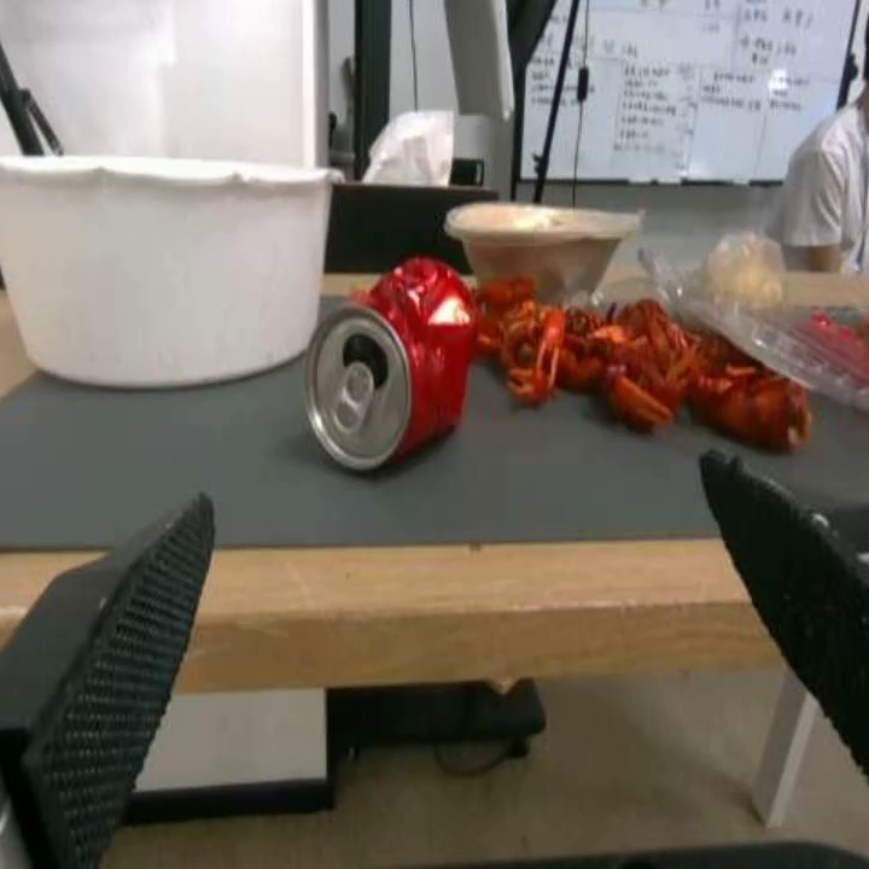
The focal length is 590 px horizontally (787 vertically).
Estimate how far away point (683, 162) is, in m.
2.583
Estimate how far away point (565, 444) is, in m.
0.295
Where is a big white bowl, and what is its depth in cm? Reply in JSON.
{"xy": [152, 258], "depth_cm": 30.3}
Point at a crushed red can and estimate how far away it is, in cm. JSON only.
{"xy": [392, 361], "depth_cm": 24.2}
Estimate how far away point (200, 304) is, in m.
0.323
